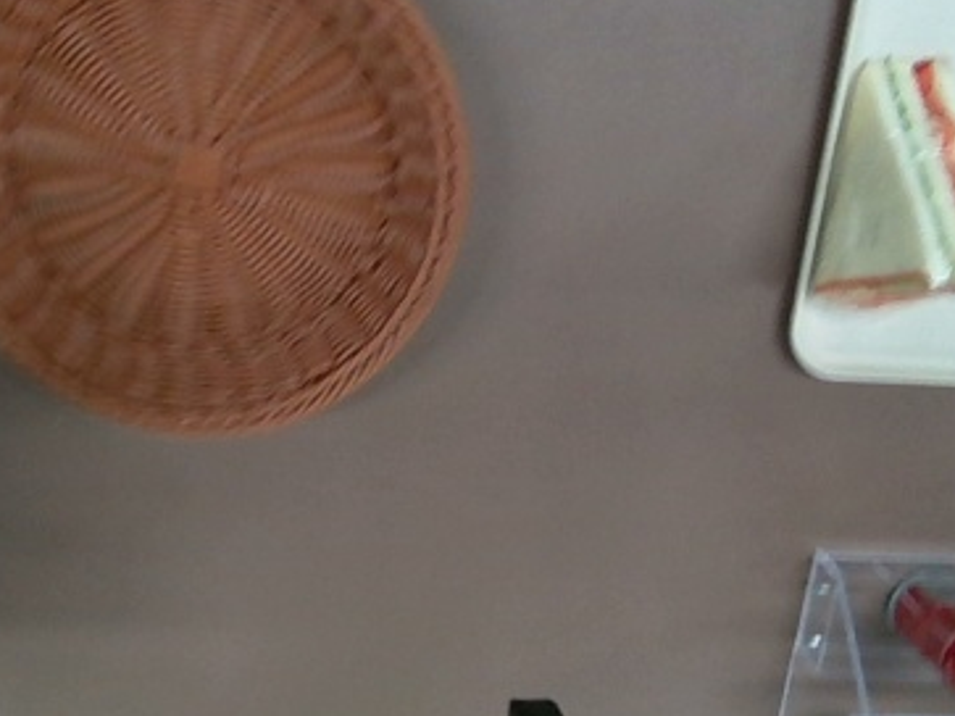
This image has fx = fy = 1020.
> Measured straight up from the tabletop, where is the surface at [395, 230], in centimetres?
2.3 centimeters
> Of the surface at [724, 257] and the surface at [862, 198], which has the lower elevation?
the surface at [724, 257]
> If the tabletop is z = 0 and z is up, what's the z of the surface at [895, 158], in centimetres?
4.8 centimeters
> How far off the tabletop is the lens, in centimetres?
59.9 centimeters
